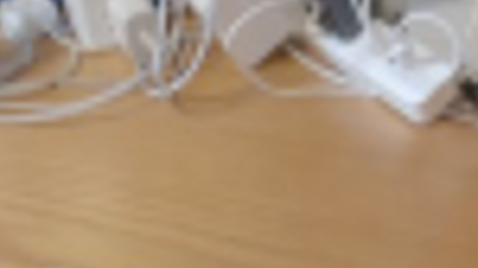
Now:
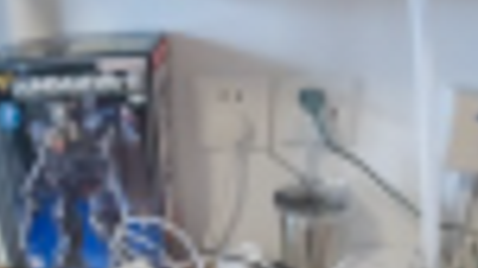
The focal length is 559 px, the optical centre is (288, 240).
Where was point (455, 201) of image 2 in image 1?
out of view
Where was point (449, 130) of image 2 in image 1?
out of view
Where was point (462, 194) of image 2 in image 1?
out of view
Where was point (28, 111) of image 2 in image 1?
out of view
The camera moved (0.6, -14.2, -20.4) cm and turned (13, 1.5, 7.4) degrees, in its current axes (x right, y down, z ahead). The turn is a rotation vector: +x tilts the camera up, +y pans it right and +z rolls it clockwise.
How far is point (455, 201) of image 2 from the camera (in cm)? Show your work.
Same point in image 1: out of view, so can't triangulate
Depth ≈ 66.6 cm
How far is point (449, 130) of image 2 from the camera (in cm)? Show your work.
Same point in image 1: out of view, so can't triangulate
Depth ≈ 58.6 cm
